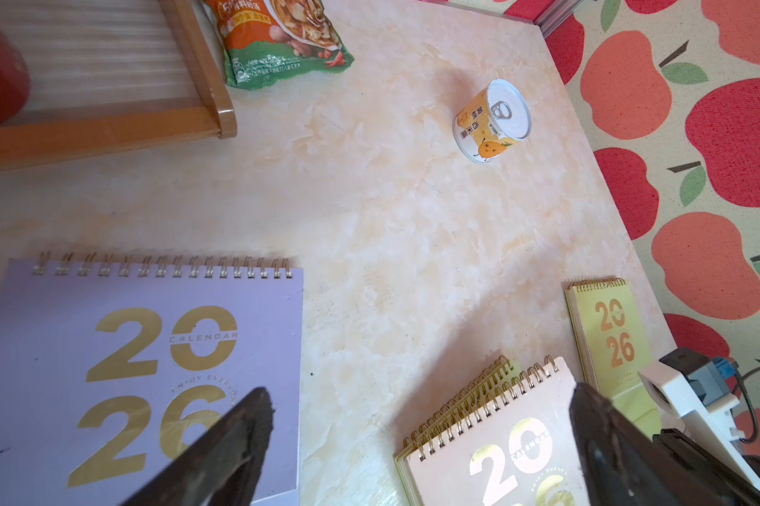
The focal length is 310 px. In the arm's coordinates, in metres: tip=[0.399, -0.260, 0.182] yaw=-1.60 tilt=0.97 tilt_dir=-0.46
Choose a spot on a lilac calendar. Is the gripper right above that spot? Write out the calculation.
Lilac calendar: at (123, 352)
Spot straight below the gripper: (302, 374)
Error right in the picture ≈ -0.100 m
Error up in the picture ≈ 0.014 m
Picture right, in the arm's axes = (cos(yaw), sin(yaw)) = (cos(-1.60), sin(-1.60)) = (-0.029, -1.000)
Picture up, in the arm's axes = (-sin(yaw), cos(yaw)) = (1.000, -0.029)
Move = error right × picture right + error up × picture up = -0.100 × (-0.029, -1.000) + 0.014 × (1.000, -0.029) = (0.017, 0.100) m
Goal = tip + move = (0.399, -0.260) + (0.017, 0.100) = (0.416, -0.160) m
Distance to move = √(0.017² + 0.100²) = 0.101 m
Lined up (within 0.02 m)? 0.101 ≥ 0.02, so no
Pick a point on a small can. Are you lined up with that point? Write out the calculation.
Small can: at (493, 122)
Spot straight below the gripper: (302, 374)
Error right in the picture ≈ 0.165 m
Error up in the picture ≈ 0.240 m
Picture right, in the arm's axes = (cos(yaw), sin(yaw)) = (cos(-1.60), sin(-1.60)) = (-0.029, -1.000)
Picture up, in the arm's axes = (-sin(yaw), cos(yaw)) = (1.000, -0.029)
Move = error right × picture right + error up × picture up = 0.165 × (-0.029, -1.000) + 0.240 × (1.000, -0.029) = (0.235, -0.172) m
Goal = tip + move = (0.399, -0.260) + (0.235, -0.172) = (0.634, -0.432) m
Distance to move = √(0.235² + (-0.172)²) = 0.291 m
Lined up (within 0.02 m)? 0.291 ≥ 0.02, so no
